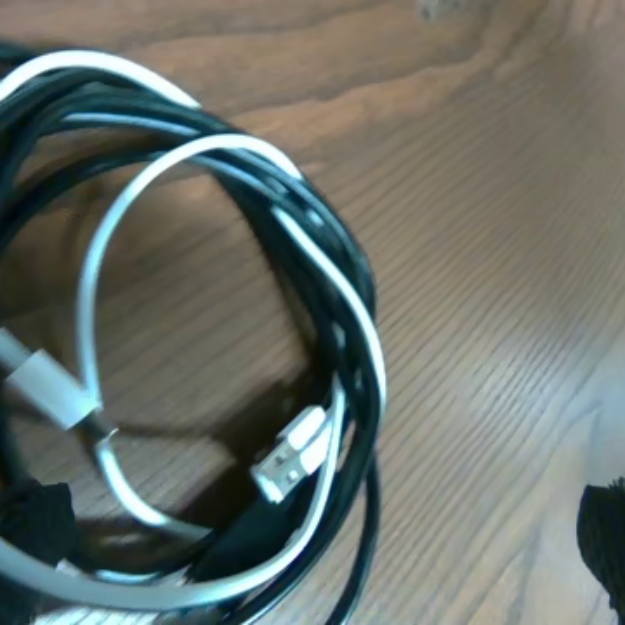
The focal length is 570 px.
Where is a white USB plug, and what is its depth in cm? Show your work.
Position in the image: (294, 460)
Edges: (260, 489), (325, 424)
Apparent size = sqrt((325 - 260)^2 + (489 - 424)^2) = 92 px
Real size ≈ 2.5 cm
Depth = focal length * real size / apparent size = 570 * 2.5 / 92 = 15.5 cm
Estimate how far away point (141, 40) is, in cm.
15.7
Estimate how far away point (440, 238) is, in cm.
23.4
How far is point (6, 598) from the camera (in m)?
0.082
